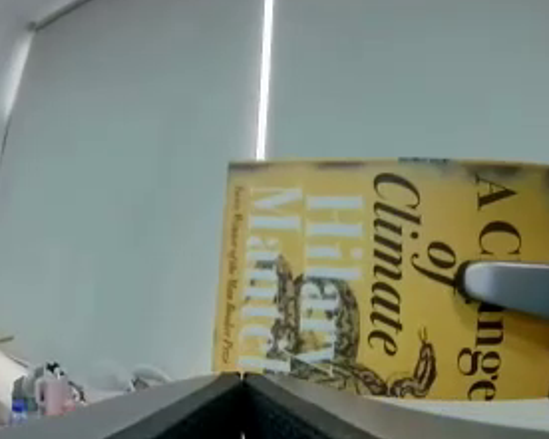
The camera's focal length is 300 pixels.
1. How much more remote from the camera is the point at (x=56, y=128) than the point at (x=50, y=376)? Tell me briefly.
Something like 39.0 cm.
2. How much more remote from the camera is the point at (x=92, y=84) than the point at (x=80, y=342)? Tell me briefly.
Something like 15.8 cm.
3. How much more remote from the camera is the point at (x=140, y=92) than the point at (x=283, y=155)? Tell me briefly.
Something like 18.3 cm.
